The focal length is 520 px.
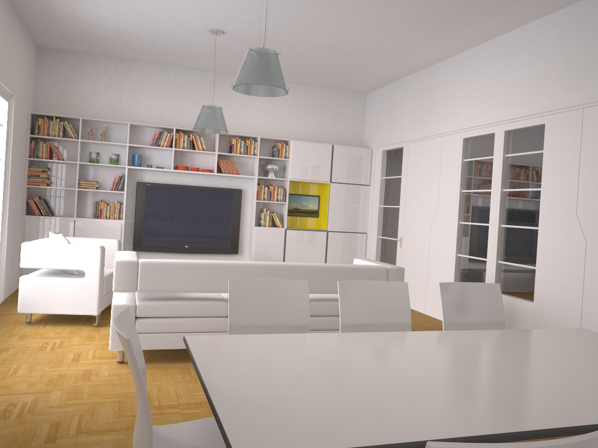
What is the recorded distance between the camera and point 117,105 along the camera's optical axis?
316 inches

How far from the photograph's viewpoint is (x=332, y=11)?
5.59m

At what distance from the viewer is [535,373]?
7.02 ft

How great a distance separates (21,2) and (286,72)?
3.75 meters

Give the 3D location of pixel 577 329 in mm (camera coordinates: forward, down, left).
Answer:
(3102, 700, -1667)

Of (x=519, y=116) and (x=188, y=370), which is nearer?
(x=188, y=370)

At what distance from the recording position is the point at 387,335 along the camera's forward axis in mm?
2651

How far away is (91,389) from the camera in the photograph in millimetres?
3595

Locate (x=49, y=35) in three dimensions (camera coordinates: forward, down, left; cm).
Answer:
(705, -242, 339)

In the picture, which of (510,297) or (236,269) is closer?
(236,269)

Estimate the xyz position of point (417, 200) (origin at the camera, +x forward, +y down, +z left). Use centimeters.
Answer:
(751, -18, -172)

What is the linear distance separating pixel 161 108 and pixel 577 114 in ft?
19.4

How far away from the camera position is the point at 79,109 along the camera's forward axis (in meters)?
7.86

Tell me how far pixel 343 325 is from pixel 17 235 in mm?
5677

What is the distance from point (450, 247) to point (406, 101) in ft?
8.35

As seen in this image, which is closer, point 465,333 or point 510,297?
point 465,333

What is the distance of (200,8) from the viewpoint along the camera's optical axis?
5.74 metres

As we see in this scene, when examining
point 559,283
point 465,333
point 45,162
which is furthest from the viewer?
point 45,162

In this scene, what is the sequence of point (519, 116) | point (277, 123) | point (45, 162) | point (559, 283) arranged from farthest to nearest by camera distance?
1. point (277, 123)
2. point (45, 162)
3. point (519, 116)
4. point (559, 283)

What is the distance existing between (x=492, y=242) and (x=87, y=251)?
442 centimetres

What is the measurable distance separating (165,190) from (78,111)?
5.73 ft

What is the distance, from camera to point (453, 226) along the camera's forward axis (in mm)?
6665

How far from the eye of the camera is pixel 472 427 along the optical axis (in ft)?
5.05
